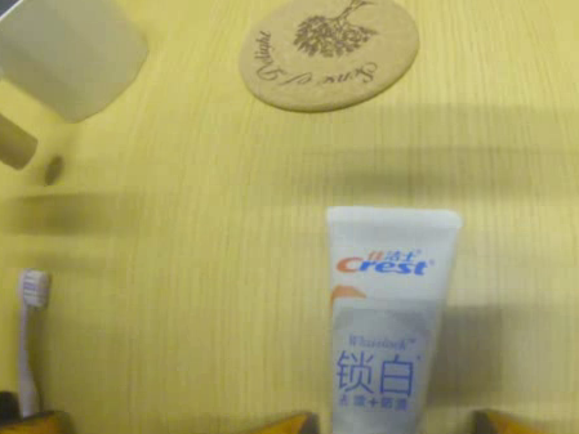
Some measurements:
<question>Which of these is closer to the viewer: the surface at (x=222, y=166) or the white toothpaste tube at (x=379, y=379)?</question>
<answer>The white toothpaste tube at (x=379, y=379) is closer.</answer>
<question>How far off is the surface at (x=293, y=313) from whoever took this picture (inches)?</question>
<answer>I'd estimate 6.4 in.</answer>
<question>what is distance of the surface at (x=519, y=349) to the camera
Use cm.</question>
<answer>It's about 13.2 cm away.</answer>
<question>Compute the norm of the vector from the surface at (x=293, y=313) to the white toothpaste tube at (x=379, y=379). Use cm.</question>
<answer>The distance is about 5.4 cm.</answer>
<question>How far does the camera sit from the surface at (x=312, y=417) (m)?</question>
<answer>Estimated at 0.143 m.</answer>
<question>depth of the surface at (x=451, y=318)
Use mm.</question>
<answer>Depth: 144 mm.</answer>
